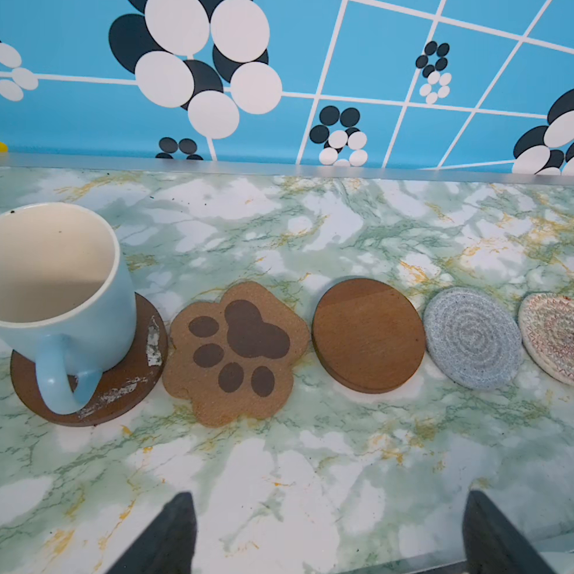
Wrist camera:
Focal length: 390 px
| object width the paw coaster | 12.4 centimeters. |
| measured depth of the paw coaster | 34.3 centimeters. |
| the mug depth estimate | 28.3 centimeters. |
